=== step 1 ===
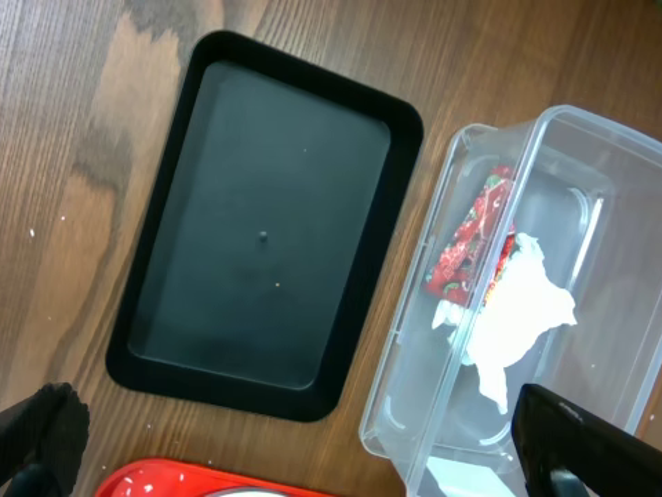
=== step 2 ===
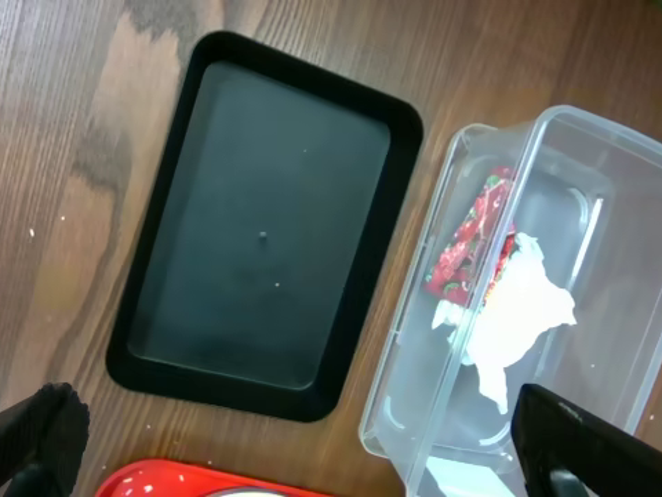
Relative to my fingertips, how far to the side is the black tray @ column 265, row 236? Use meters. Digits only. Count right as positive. -0.030
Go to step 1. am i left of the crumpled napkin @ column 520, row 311 Yes.
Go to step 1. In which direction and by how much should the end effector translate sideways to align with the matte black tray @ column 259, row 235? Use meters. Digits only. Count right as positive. -0.035
